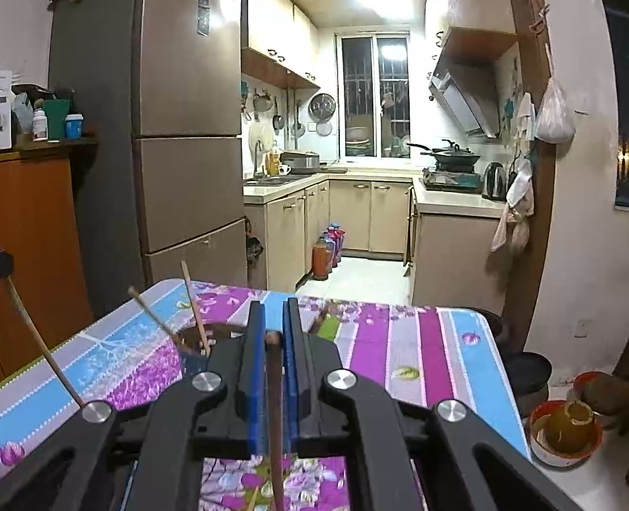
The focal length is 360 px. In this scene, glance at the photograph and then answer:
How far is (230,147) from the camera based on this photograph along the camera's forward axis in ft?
4.336

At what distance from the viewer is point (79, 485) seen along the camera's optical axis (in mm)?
43

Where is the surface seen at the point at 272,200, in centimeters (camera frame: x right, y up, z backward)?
(-23.8, 31.1, -197.6)

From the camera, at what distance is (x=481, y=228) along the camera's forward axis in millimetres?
1607

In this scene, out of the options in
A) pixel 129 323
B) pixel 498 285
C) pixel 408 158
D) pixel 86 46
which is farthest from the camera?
pixel 408 158

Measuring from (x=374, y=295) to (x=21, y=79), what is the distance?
8.267 feet

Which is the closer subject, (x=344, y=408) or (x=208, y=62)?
(x=344, y=408)

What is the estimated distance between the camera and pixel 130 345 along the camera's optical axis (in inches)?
22.63

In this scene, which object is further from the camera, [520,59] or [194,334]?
[520,59]

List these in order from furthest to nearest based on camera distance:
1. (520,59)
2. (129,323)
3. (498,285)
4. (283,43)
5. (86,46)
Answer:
(283,43)
(498,285)
(520,59)
(86,46)
(129,323)

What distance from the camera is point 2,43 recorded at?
29.02 inches

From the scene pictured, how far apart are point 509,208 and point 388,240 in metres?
1.871

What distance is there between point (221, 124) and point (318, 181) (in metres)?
1.710

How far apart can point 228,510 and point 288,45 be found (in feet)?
9.347

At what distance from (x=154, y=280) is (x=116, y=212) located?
25.3 centimetres

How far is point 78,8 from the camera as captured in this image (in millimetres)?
855

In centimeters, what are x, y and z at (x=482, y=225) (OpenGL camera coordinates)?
(83.0, 13.3, -160.1)

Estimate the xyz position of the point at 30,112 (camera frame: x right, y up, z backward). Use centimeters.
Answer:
(-83.9, 41.6, -74.0)

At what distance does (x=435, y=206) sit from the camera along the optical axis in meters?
1.646

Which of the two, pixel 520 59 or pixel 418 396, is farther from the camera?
pixel 520 59

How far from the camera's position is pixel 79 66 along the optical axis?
36.05 inches

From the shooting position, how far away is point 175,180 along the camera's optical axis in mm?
1051

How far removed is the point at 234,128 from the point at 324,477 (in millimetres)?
1293
